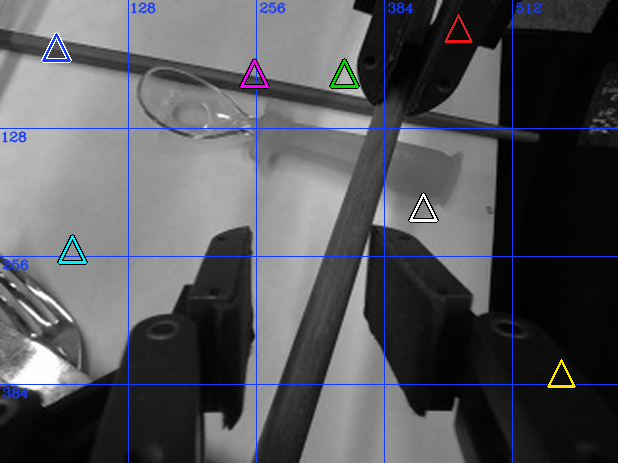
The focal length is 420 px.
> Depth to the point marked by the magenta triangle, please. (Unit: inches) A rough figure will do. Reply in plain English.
7 in from the camera.
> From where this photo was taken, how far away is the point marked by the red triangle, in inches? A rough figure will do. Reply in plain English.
3 in or so.
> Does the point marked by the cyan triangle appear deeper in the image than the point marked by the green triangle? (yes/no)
no
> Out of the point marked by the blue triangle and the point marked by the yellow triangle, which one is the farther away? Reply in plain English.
The point marked by the blue triangle is further.
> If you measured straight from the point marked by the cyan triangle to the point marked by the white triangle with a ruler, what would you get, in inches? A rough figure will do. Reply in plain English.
I'd say 5 in.
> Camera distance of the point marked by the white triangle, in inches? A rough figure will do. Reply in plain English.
Looks like 7 in.
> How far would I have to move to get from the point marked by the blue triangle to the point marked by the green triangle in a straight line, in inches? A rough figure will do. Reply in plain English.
roughly 5 in
